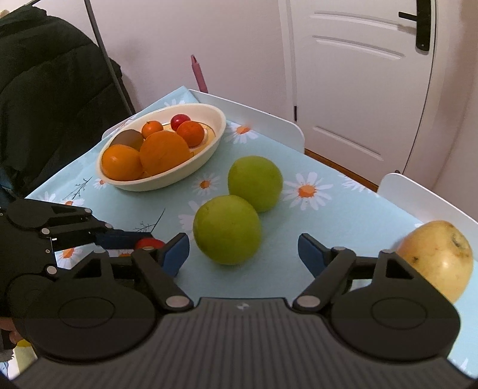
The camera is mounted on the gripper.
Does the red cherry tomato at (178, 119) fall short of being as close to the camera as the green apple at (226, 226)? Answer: yes
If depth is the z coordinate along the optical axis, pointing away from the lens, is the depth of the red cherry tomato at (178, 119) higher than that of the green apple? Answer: yes
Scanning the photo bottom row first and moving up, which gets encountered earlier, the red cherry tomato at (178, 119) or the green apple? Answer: the green apple
